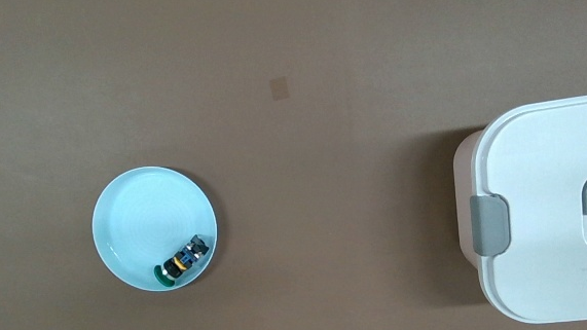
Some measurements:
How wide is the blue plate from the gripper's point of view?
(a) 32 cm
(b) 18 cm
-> (b)
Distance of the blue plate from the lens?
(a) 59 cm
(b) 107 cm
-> (a)
